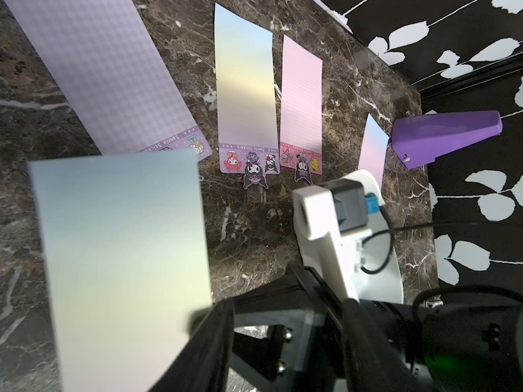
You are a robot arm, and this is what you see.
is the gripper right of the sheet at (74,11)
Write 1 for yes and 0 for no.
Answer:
1
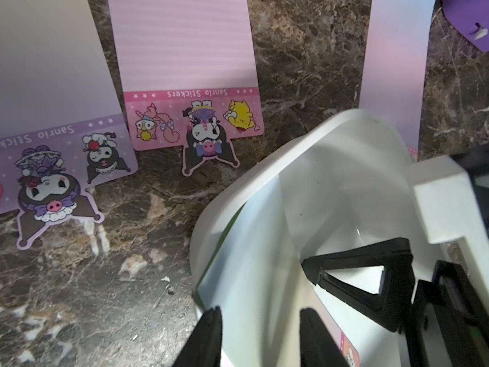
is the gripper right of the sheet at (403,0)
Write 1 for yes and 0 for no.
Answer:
0
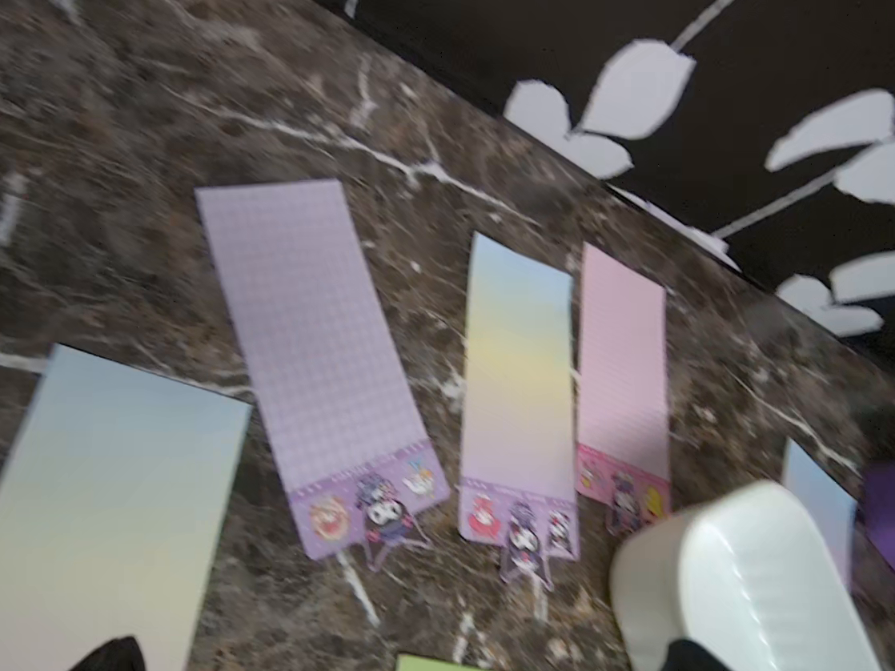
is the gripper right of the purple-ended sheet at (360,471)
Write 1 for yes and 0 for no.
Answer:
1
